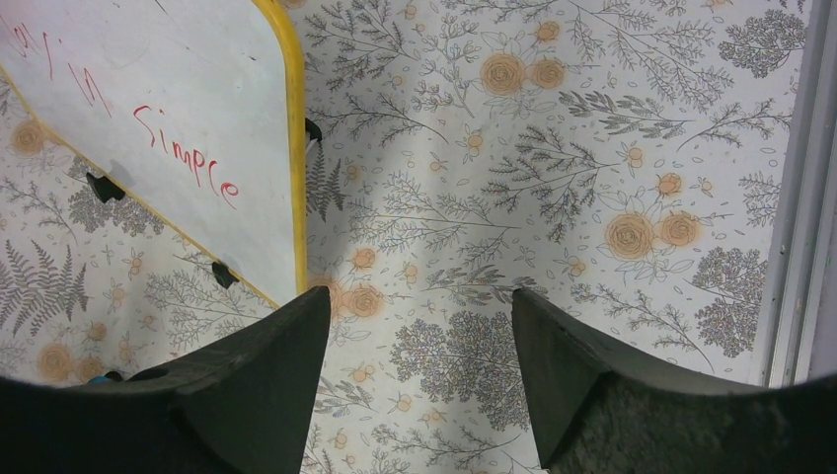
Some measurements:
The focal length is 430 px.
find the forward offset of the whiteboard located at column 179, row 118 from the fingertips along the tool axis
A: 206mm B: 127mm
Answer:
B
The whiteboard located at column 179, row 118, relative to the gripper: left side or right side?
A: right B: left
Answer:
B
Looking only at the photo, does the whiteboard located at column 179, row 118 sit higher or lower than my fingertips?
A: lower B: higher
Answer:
B
